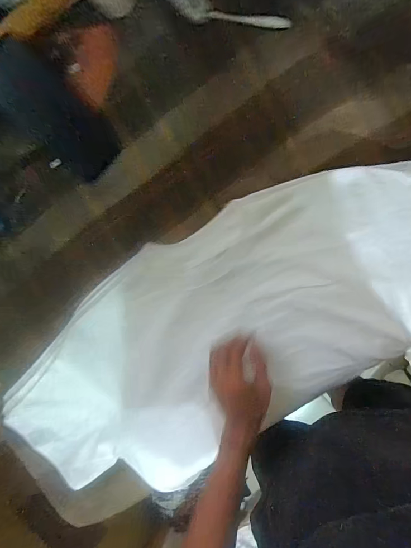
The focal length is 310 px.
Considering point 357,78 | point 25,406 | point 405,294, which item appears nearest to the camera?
point 405,294

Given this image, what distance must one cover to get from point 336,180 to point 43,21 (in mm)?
444

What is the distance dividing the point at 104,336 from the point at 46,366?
13.5cm

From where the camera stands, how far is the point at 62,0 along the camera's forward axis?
51.1cm

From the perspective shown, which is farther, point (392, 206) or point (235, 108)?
point (235, 108)

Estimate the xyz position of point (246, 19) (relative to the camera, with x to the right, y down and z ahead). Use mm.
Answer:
(69, -362, 533)

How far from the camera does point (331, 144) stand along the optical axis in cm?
52.6

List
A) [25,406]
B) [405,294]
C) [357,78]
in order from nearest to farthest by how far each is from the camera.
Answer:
[405,294], [357,78], [25,406]

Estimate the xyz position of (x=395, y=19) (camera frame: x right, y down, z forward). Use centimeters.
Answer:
(28.3, -36.0, 49.5)

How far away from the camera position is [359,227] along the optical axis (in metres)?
0.471

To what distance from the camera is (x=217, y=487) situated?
0.379 meters

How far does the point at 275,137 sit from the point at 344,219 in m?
0.178

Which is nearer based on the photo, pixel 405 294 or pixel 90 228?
pixel 405 294

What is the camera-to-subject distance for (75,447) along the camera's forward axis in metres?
0.545

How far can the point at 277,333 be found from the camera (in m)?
0.514

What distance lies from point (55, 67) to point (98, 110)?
0.066 metres

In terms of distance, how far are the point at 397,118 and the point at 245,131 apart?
23.5 cm

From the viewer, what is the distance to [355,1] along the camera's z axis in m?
0.503

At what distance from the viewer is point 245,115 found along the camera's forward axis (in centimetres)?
55.1

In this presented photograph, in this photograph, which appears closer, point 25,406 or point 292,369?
point 292,369

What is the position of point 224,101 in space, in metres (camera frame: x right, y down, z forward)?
(0.038, -0.263, 0.556)

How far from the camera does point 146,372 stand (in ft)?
1.735

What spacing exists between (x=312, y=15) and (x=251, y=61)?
0.103 metres
